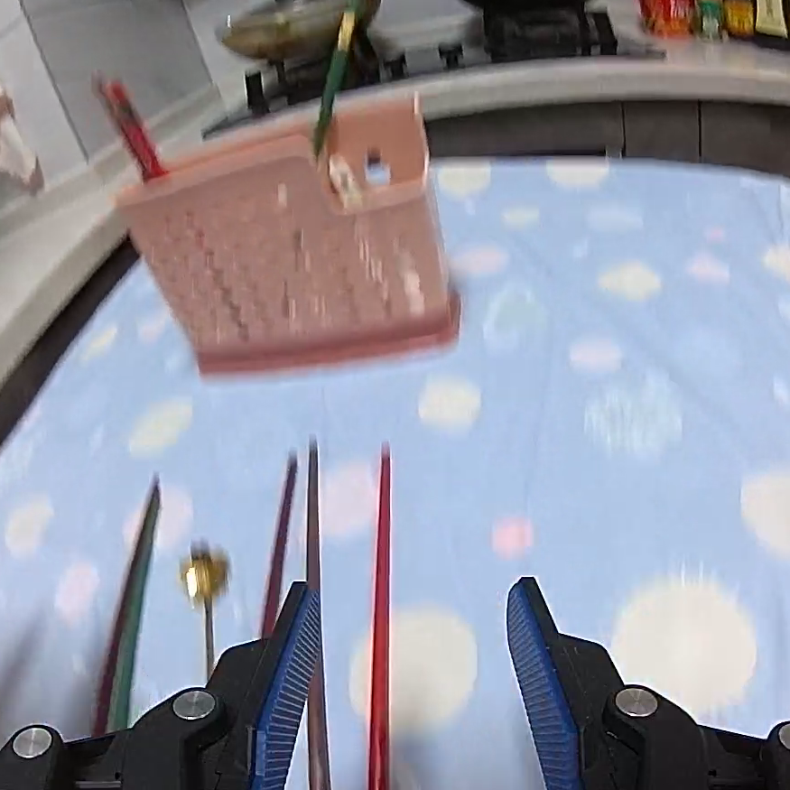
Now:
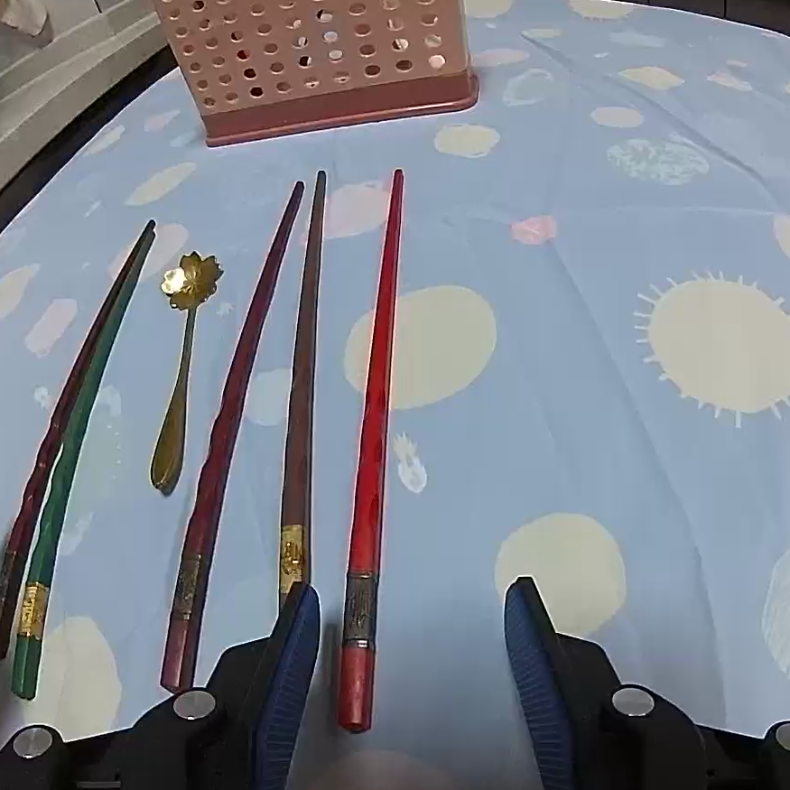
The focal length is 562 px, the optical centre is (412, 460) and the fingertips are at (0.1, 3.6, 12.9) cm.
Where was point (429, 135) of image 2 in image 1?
[413, 397]
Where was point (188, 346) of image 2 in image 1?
[209, 647]
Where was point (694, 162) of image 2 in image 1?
[668, 416]
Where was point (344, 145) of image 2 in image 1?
[333, 406]
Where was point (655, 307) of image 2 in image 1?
[619, 619]
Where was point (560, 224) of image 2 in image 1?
[536, 526]
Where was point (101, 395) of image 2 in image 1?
[137, 683]
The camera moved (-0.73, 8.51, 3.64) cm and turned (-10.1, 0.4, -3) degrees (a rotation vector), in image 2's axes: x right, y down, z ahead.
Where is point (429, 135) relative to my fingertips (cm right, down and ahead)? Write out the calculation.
Match in image 1: (413, 397)
Lens distortion: too large to triangulate
Depth ≈ 26.9 cm
Right of the camera ≈ 0.9 cm
Down from the camera ≈ -17.7 cm
Offset = (right, down, depth) − fingertips = (0.9, -17.7, 26.9) − (0.1, 3.6, 12.9) = (0.8, -21.3, 14.0) cm
Between the fingers? no
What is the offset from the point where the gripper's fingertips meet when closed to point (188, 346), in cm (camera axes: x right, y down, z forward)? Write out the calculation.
Match in image 1: (209, 647)
Lens distortion: too large to triangulate
Depth ≈ 21.0 cm
Right of the camera ≈ -9.0 cm
Down from the camera ≈ -4.6 cm
Offset = (right, down, depth) − fingertips = (-9.0, -4.6, 21.0) − (0.1, 3.6, 12.9) = (-9.1, -8.2, 8.1) cm
Between the fingers? no
